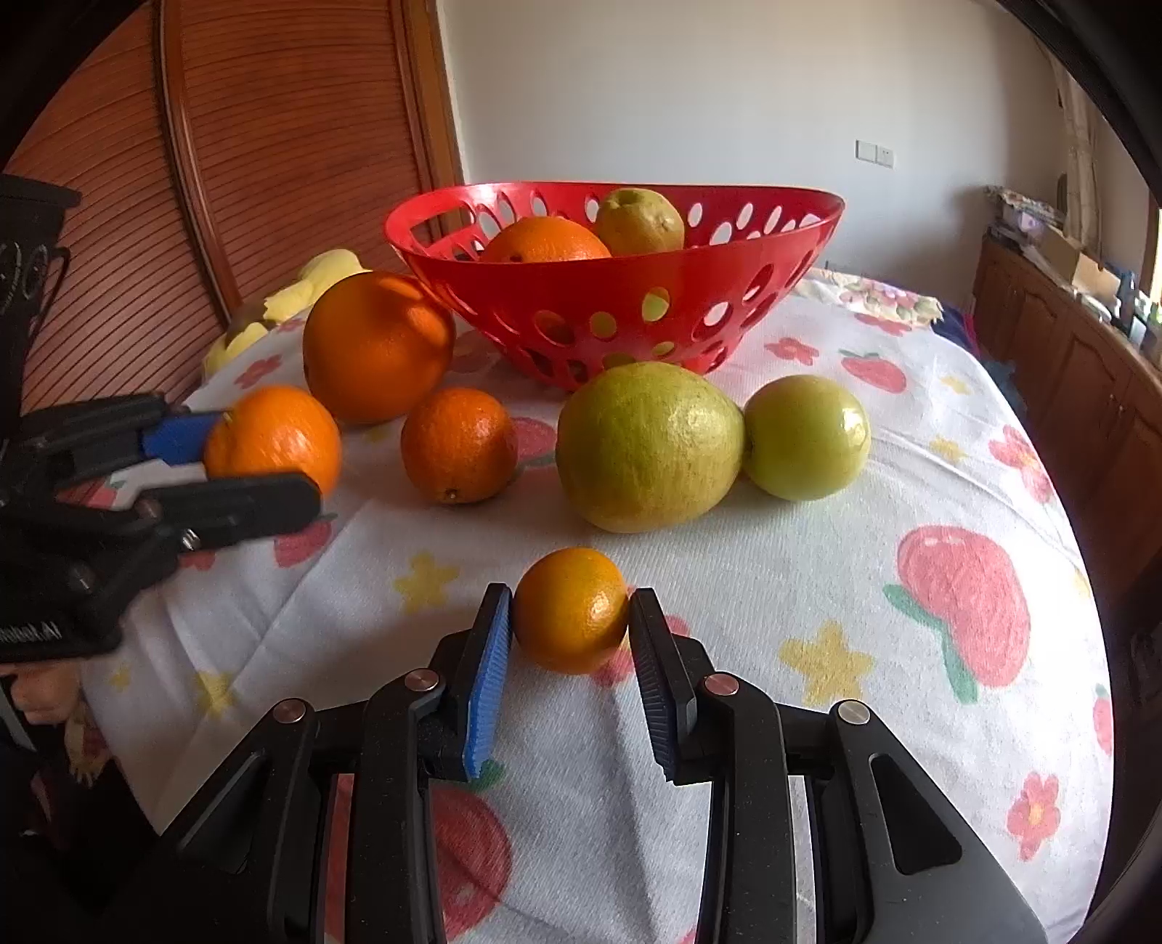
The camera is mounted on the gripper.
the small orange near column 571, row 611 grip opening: 3.0 centimetres.
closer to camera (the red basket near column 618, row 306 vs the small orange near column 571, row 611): The small orange.
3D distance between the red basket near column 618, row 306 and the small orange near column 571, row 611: 10.4 centimetres.
